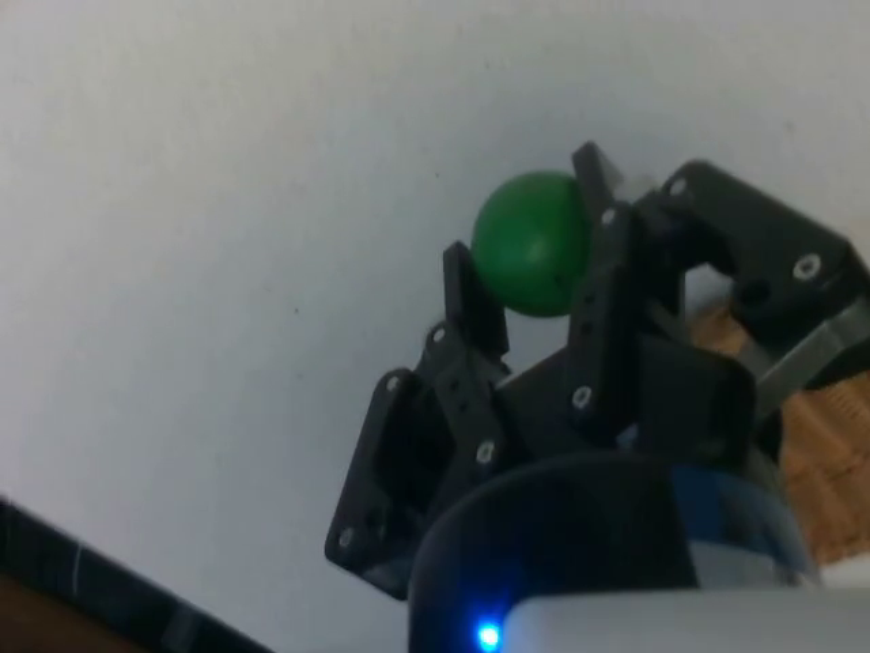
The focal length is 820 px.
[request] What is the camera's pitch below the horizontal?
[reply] 48 deg.
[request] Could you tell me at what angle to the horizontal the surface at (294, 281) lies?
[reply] 0 deg.
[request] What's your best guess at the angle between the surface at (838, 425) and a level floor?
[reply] 2 deg.
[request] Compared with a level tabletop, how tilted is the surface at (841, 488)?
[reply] 62 deg.
